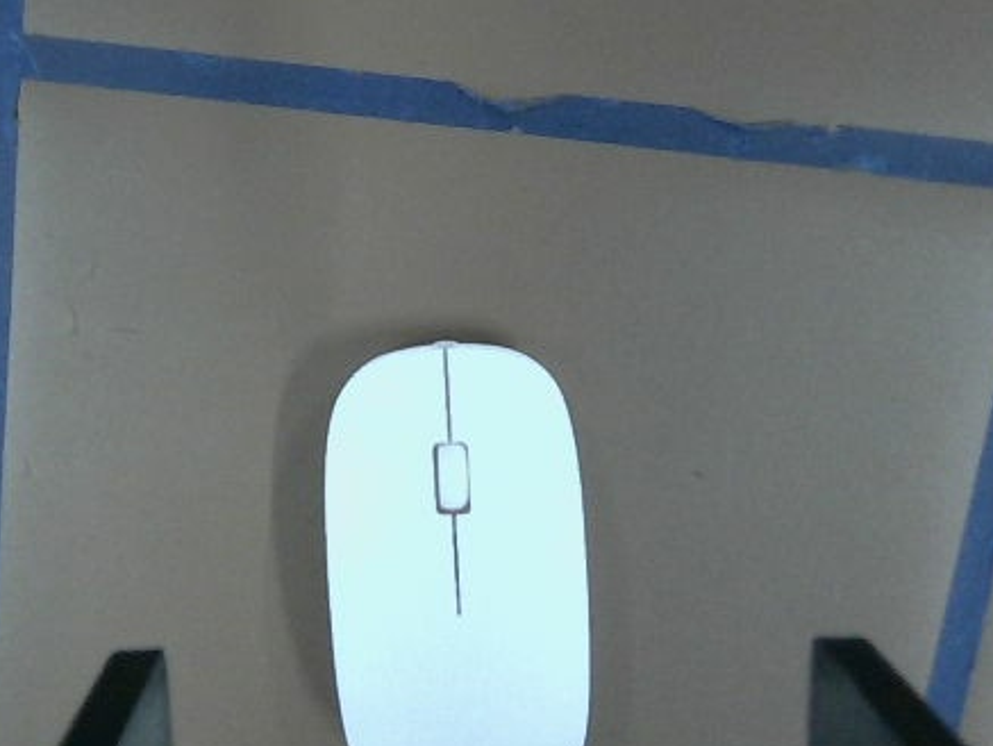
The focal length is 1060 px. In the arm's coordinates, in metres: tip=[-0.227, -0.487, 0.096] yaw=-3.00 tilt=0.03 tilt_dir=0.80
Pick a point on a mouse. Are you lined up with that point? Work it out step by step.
Mouse: at (453, 478)
Where the gripper would land: (468, 505)
Error right in the image ≈ -0.003 m
Error up in the image ≈ 0.006 m
Image right, in the arm's axes = (cos(yaw), sin(yaw)) = (cos(-3.00), sin(-3.00)) = (-0.990, -0.141)
Image up, in the arm's axes = (-sin(yaw), cos(yaw)) = (0.141, -0.990)
Move = error right · image right + error up · image up = -0.003 · (-0.990, -0.141) + 0.006 · (0.141, -0.990) = (0.004, -0.006) m
New position = tip + move = (-0.227, -0.487) + (0.004, -0.006) = (-0.223, -0.493) m
Length of the move = √(0.004² + (-0.006)²) = 0.007 m
Lined up (within 0.02 m)? 0.007 < 0.02, so yes
